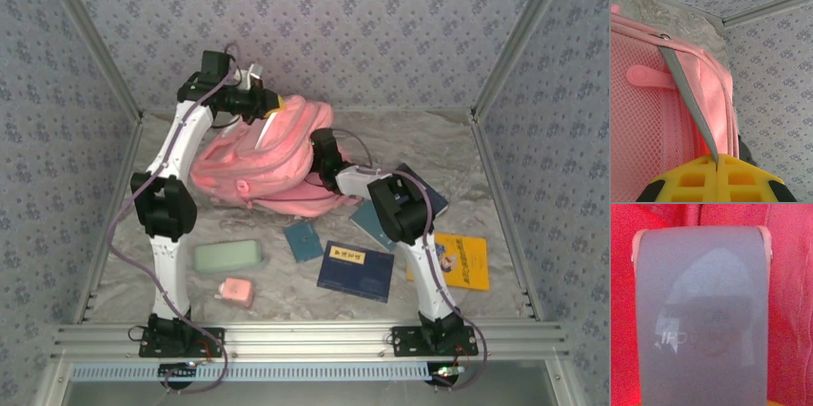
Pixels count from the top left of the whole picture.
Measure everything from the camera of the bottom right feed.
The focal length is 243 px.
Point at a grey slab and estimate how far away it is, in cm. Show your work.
Position in the image: (701, 331)
Opposite edges: (638, 347), (767, 347)
Size in the image = 767 - 638 = 129 px
Actual size: about 3.2 cm
Depth = focal length * actual size / size in the image = 243 * 3.2 / 129 = 6.0 cm
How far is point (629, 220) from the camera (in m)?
0.148
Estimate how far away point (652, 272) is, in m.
0.060
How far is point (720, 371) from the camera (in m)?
0.059
